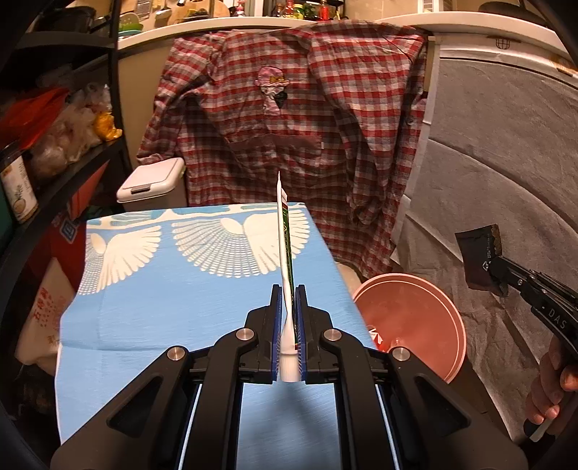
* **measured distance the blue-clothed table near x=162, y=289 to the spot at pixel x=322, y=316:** 30 cm.
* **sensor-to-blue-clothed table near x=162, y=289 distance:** 30 cm.
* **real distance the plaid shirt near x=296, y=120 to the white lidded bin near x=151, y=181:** 44 cm.
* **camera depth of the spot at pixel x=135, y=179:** 54 cm.
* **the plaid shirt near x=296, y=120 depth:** 57 cm.
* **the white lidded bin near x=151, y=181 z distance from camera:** 53 cm.
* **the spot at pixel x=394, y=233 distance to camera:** 55 cm.
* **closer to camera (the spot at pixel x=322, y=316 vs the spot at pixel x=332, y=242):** The spot at pixel x=322, y=316.
